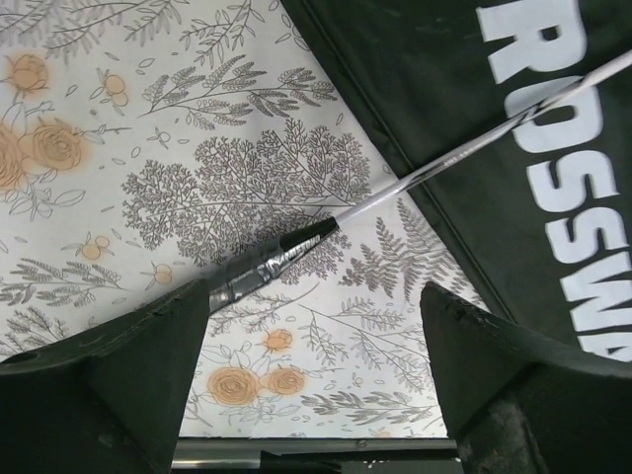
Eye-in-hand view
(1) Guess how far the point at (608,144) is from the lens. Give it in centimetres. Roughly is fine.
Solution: Somewhere near 23 cm.
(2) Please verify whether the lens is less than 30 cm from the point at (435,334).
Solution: Yep.
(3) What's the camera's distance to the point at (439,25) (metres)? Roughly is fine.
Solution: It's about 0.20 m away.
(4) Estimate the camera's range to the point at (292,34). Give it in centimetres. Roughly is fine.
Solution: It's about 21 cm away.
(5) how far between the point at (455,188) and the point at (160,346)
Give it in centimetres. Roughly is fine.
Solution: The distance is about 19 cm.
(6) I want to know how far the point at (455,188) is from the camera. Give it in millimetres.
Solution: Roughly 235 mm.
